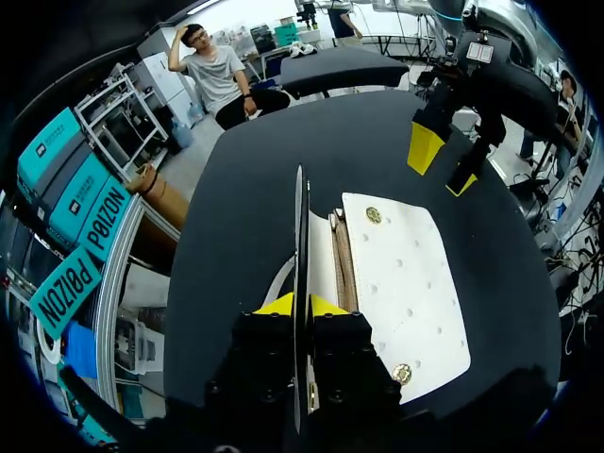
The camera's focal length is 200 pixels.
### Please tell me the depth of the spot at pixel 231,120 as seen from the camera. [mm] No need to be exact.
1232 mm

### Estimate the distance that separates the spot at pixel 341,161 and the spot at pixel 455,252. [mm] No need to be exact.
260 mm

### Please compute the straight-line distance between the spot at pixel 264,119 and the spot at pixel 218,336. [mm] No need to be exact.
608 mm

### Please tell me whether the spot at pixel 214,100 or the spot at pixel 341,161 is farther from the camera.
The spot at pixel 214,100

